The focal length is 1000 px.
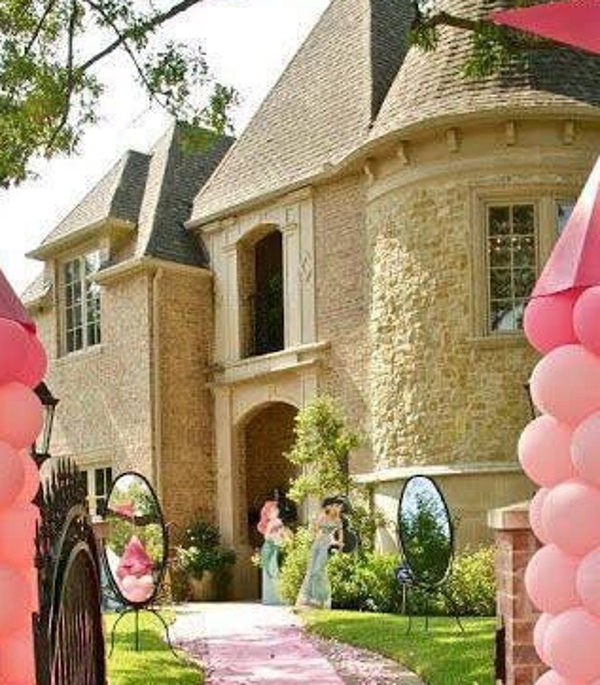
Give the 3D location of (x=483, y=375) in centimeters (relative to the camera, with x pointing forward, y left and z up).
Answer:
(1464, -269, -49)

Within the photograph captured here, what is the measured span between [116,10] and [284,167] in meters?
8.17

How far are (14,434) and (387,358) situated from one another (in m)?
11.7

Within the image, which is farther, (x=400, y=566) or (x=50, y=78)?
(x=400, y=566)

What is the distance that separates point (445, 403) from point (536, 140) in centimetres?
402

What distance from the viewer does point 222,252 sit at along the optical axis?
19.6m

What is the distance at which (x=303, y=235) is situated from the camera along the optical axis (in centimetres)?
1786

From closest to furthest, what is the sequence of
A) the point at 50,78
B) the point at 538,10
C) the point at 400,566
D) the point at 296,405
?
the point at 538,10, the point at 50,78, the point at 400,566, the point at 296,405

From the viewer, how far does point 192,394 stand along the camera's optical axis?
19.4 m

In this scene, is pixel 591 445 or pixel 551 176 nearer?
pixel 591 445

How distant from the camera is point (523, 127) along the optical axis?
14716mm

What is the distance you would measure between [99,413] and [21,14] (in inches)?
434

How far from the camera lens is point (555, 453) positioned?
404cm

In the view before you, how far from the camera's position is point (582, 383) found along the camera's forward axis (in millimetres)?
3911

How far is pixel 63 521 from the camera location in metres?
3.85

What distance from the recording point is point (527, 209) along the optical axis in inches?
587

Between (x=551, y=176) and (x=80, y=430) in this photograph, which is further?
(x=80, y=430)

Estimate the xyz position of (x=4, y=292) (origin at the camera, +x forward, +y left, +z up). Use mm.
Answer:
(4550, 1306, 217)

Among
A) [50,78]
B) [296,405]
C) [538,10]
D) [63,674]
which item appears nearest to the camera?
[63,674]

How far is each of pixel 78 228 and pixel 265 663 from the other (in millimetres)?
12643

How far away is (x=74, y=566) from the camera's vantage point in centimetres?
429

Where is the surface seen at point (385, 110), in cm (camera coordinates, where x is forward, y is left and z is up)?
(1604, -134, 360)

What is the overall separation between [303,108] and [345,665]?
12.1m
